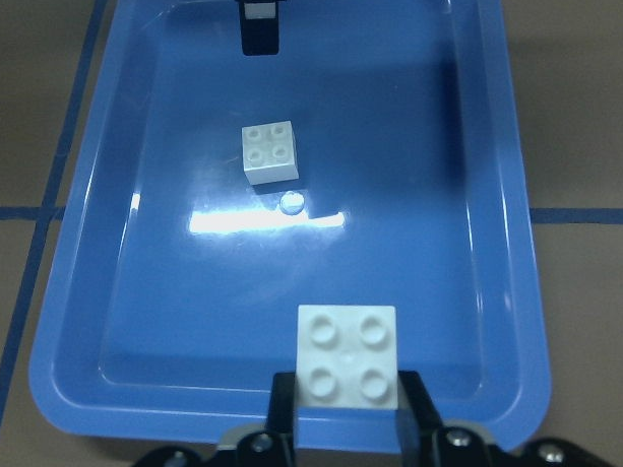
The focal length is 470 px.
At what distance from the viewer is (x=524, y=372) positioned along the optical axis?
0.726 ft

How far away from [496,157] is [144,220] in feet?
0.716

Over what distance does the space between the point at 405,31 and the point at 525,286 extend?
7.94 inches

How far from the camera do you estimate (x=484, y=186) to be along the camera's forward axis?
27.3cm

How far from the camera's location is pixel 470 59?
0.303 m

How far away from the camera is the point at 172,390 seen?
262 millimetres

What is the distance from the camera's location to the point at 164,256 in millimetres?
294

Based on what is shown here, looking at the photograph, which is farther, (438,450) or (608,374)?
(608,374)

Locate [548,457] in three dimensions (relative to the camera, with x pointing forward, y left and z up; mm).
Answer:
(103, -52, -49)

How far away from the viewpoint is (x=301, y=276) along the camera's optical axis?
279mm

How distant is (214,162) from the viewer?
12.35 inches

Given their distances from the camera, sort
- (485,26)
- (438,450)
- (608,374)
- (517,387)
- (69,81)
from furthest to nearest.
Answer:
1. (69,81)
2. (485,26)
3. (608,374)
4. (517,387)
5. (438,450)

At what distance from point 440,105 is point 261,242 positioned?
148mm

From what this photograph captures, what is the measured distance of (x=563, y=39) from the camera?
1.040ft

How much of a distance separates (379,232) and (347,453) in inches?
4.84

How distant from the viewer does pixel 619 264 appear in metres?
0.261

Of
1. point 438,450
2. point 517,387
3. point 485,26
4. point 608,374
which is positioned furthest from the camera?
point 485,26

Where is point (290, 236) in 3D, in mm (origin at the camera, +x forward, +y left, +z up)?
(289, 13, -2)

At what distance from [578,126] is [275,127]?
0.191 meters

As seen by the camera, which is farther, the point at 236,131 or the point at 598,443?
the point at 236,131

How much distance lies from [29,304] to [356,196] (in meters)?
0.216

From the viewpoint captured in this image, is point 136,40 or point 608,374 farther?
point 136,40

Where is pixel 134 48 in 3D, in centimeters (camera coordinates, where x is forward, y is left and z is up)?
(32.9, 12.4, 13.0)
